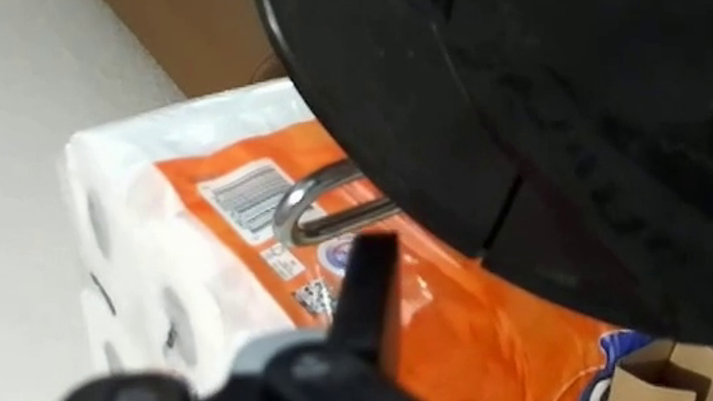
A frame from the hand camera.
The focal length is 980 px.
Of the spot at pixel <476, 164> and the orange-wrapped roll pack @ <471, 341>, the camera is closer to the spot at pixel <476, 164>.
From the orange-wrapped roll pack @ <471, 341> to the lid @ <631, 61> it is 29.7 centimeters.
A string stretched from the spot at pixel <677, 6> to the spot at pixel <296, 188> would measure 19.1 centimeters.
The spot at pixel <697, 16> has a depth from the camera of 15.9 centimeters.
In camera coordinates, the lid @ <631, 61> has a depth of 17.5 centimeters.
